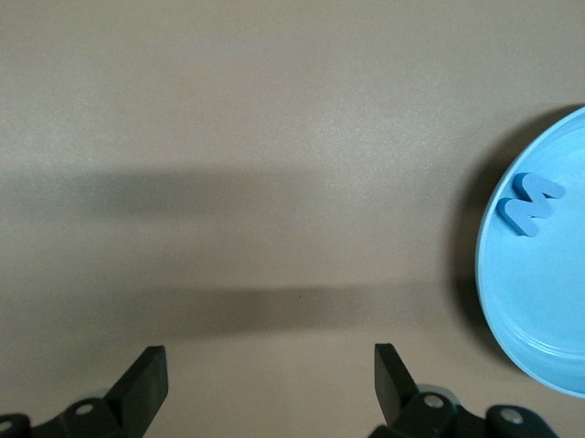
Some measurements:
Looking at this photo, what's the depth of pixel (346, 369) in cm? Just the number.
24.8

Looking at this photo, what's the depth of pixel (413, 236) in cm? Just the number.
23.7

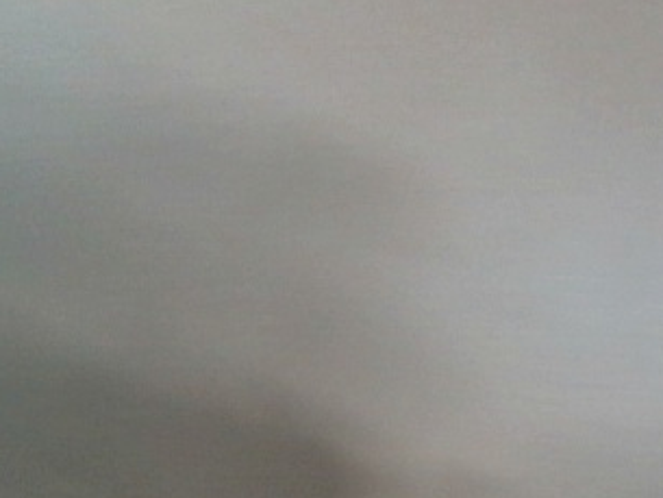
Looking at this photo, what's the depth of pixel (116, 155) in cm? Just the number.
21.4

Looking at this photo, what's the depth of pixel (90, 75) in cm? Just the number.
21.5

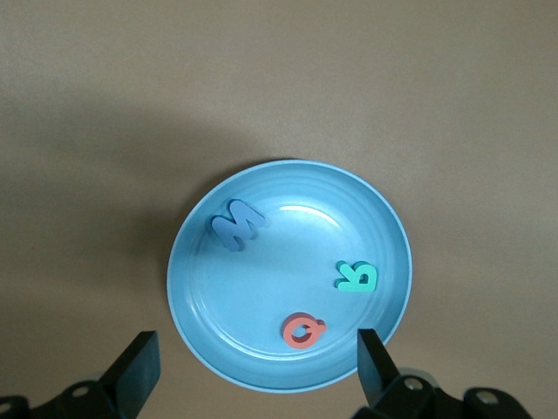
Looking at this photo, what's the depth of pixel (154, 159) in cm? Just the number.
26.3

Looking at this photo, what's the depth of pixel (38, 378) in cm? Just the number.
28.4

